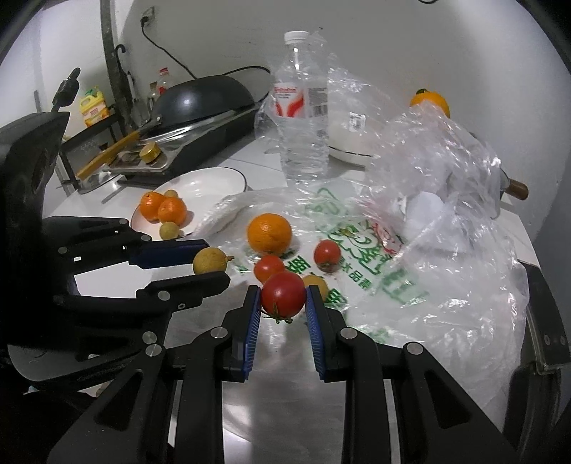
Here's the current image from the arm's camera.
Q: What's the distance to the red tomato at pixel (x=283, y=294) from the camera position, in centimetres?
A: I'd say 11.1 centimetres.
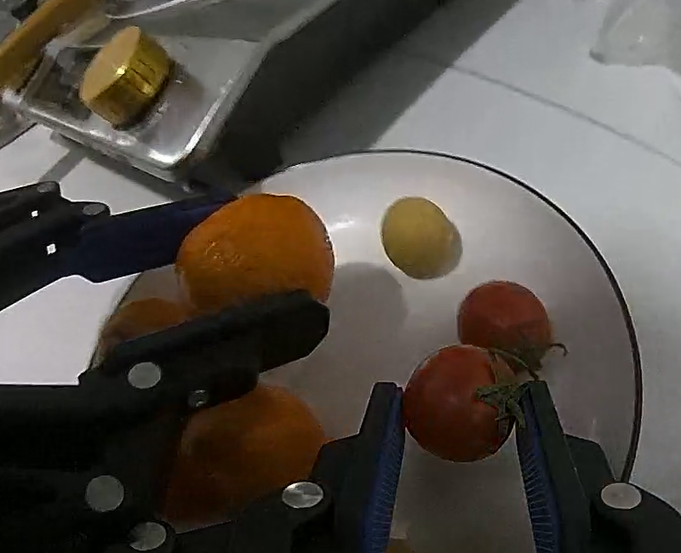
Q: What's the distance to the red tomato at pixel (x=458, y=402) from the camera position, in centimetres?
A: I'd say 10.7 centimetres.
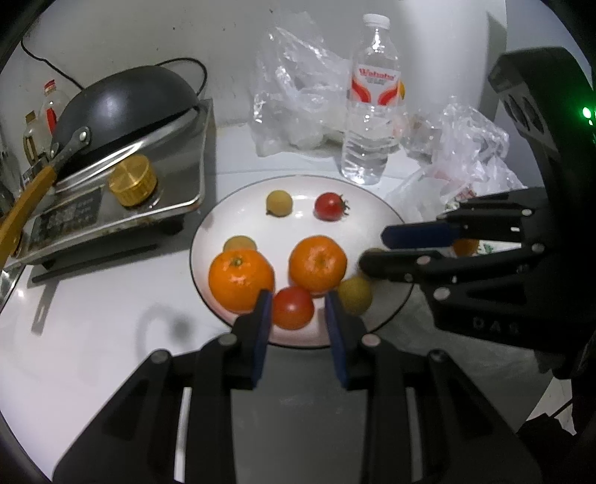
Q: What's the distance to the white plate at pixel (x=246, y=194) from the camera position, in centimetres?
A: I'd say 21.8 centimetres.
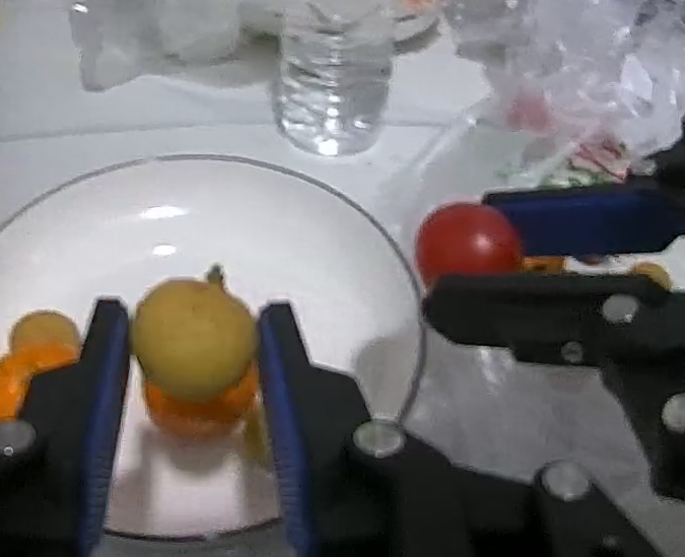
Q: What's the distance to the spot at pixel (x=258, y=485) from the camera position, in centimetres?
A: I'd say 19.8 centimetres.
